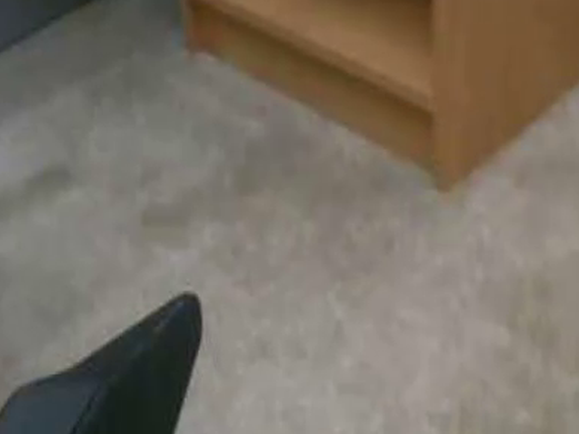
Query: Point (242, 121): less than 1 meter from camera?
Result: Yes.
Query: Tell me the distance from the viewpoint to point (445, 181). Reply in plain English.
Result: As far as I can tell, point (445, 181) is 0.651 meters from the camera.
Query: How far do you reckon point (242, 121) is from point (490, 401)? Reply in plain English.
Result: Going straight from point (242, 121) to point (490, 401) covers 0.390 meters.
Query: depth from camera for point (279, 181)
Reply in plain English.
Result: Point (279, 181) appears at a camera distance of 0.693 meters.
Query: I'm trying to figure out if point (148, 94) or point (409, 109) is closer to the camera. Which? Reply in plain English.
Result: In the comparison between point (148, 94) and point (409, 109), the closer to the camera is point (409, 109).
